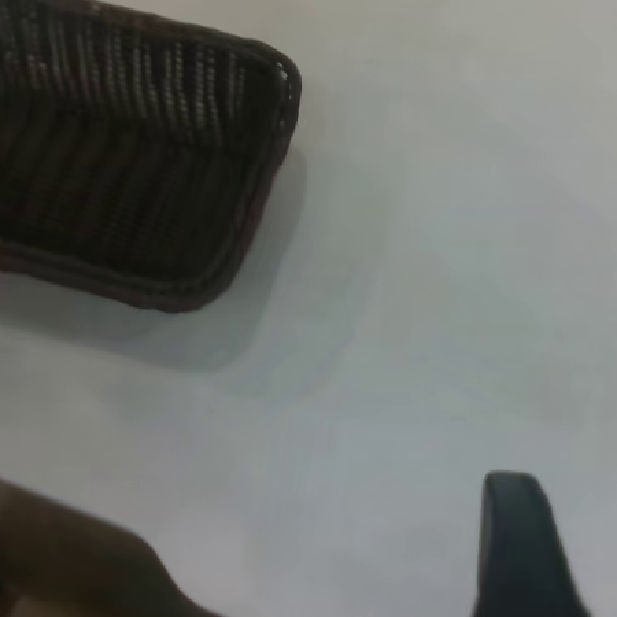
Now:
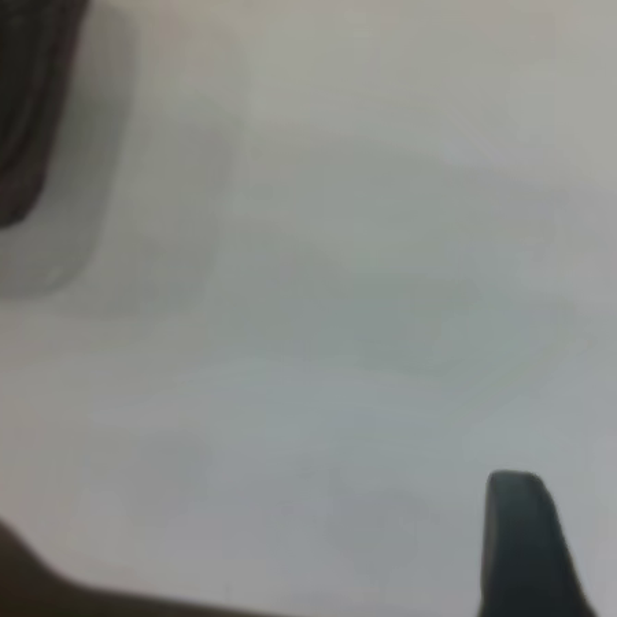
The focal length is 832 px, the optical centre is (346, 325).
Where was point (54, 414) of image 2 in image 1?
[198, 468]
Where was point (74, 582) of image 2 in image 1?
[193, 605]
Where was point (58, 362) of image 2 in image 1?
[208, 427]
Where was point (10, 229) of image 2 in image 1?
[188, 314]
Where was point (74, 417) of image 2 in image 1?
[213, 473]
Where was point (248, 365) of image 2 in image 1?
[353, 456]
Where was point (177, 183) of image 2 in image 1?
[322, 295]
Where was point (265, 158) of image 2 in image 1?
[395, 285]
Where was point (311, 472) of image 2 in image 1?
[390, 555]
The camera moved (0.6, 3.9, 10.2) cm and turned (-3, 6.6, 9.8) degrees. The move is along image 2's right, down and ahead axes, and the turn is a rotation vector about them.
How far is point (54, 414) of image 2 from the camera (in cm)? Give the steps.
Match in image 1: (198, 468)
Lens distortion: small
With the camera's turn undone = (198, 468) rotated by (3, -6.6, -9.8) degrees = (122, 458)
Shift in x = 122 - 54 = 68 px
Pixels from centre = 122 - 346 = -224 px
Depth = (focal length · move right - pixels from centre · move ahead) / shift = (832 · 0.6 - (-224) · 10.2) / 68 = (499.2 - (-2284.8)) / 68 = 2784 / 68 = 40.9 cm
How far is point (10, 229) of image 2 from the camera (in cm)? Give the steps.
Match in image 1: (188, 314)
Lens distortion: small
With the camera's turn undone = (188, 314) rotated by (3, -6.6, -9.8) degrees = (83, 306)
Shift in y = 306 - 229 = 77 px
Pixels from centre = 306 - 325 = -19 px
Depth = (focal length · move down - pixels from centre · move ahead) / shift = (832 · 3.9 - (-19) · 10.2) / 77 = (3244.8 - (-193.8)) / 77 = 3438.6 / 77 = 44.7 cm
